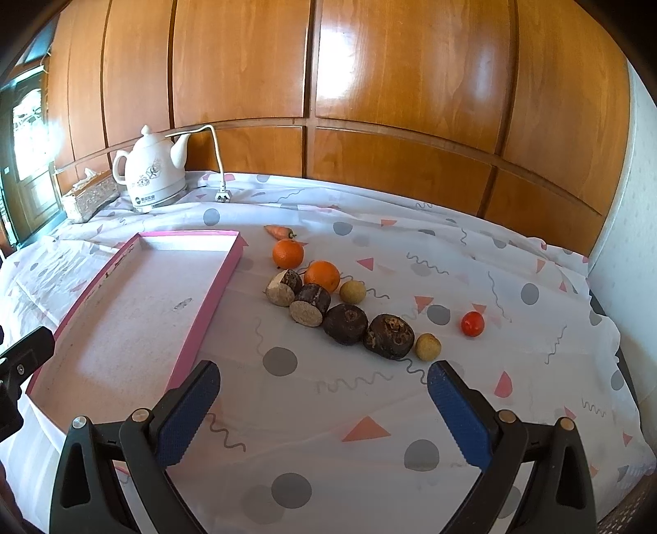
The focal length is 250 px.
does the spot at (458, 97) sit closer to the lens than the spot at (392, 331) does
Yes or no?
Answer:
no
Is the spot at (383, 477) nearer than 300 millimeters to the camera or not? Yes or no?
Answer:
yes
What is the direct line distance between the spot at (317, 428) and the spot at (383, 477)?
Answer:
around 64 millimeters
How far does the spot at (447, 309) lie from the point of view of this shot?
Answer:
around 283 millimeters
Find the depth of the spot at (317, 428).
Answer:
around 171 millimeters
